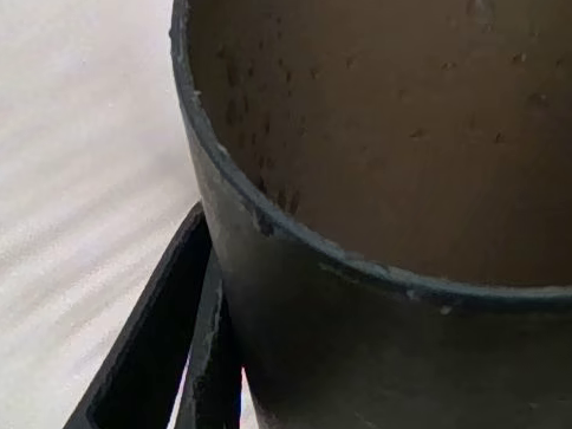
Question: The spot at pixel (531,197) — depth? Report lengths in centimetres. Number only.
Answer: 16.9

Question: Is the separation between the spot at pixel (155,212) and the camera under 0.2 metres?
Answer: No

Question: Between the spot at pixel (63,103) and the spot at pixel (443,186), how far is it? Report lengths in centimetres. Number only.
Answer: 33.1

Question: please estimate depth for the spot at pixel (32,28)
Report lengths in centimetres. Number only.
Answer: 51.8

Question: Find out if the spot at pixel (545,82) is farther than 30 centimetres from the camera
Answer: No

